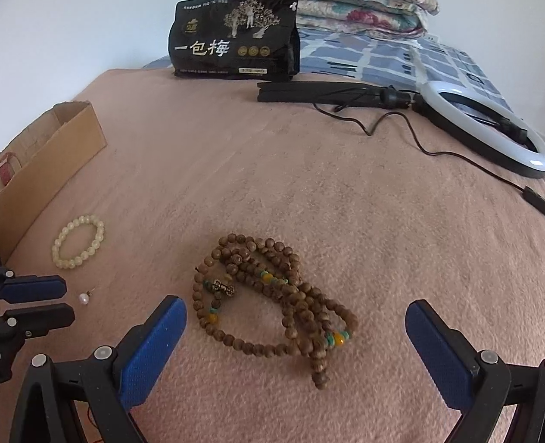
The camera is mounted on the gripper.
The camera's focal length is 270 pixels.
1. how far the spot at x=399, y=10 from the spot at x=363, y=370
I need it in centimeters. Roughly is fine. Don't use digits.
one hundred two centimetres
2. What is the Euclidean distance between the spot at x=485, y=37 and the spot at x=129, y=229 (centimeters)? Roughly is fine. Don't use digits.
one hundred fifty-nine centimetres
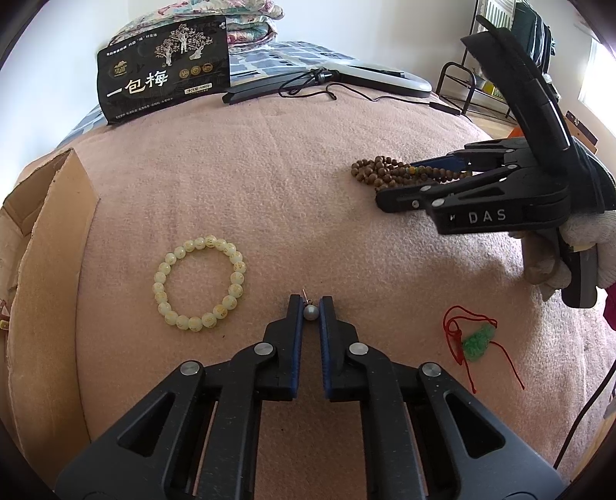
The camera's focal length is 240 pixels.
3. how far the spot at x=409, y=408 from the spot at x=274, y=41
I need it in centimeters. Roughly is fine. Don't use digits.
one hundred sixty-two centimetres
4. What is the Euclidean distance between the spot at x=221, y=374 and the spot at x=455, y=264 (centimeters)? Roughly is fine. Don't use digits.
fifteen centimetres
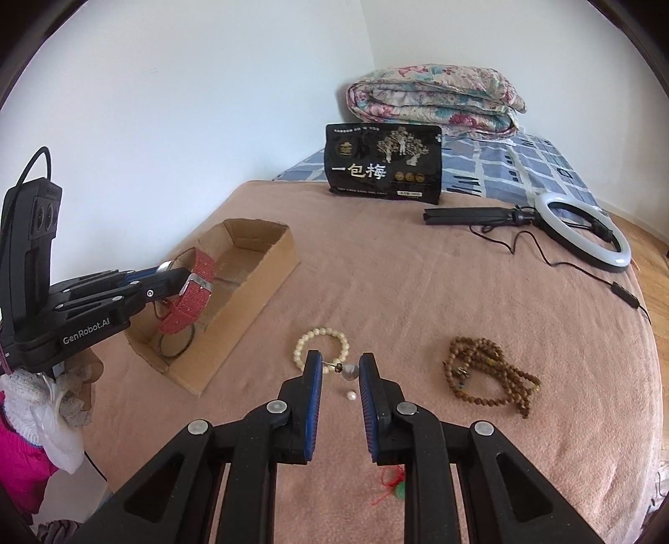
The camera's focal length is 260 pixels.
5. how far the spot at x=157, y=294 from the spot at x=145, y=175
I need it in centimeters. Roughly is fine. Don't use digits.
forty-seven centimetres
6. What is the Euclidean distance between the spot at x=155, y=165 and the spot at x=491, y=360 (centimeters)? Roughly is fine. Don't use digits.
sixty-nine centimetres
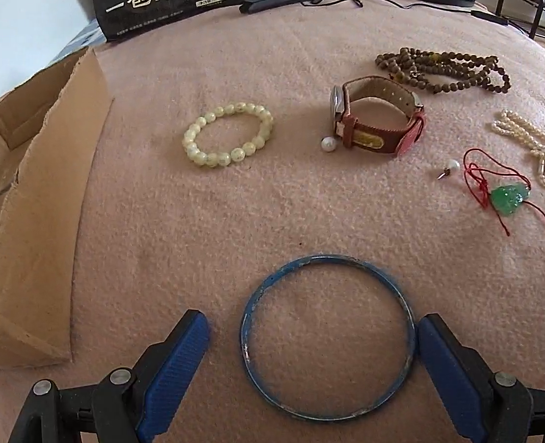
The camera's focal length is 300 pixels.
7. how far the spot at x=485, y=181 from the spot at x=373, y=385
I need it in centimeters. Roughly is fine. Don't use digits.
twelve centimetres
8. What is the Euclidean distance between the spot at x=400, y=416 and the spot at x=90, y=194 (centimeters)? Roughly is fine. Don't use digits.
twenty-one centimetres
